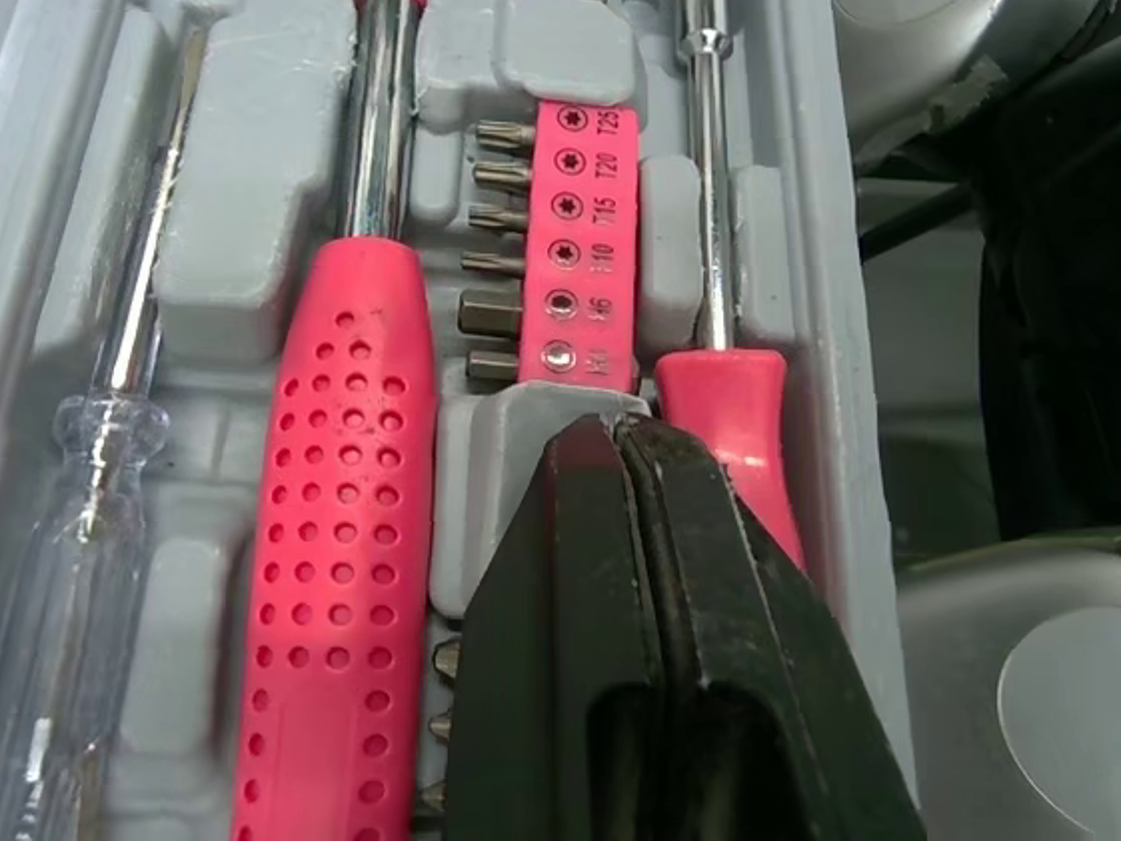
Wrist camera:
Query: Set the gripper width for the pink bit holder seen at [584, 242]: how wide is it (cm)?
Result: 1.6 centimeters.
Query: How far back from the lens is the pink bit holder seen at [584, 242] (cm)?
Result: 11.5 centimeters.
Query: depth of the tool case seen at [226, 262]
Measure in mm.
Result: 105 millimeters.
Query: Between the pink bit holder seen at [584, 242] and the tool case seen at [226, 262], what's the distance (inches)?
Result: 1.9 inches.
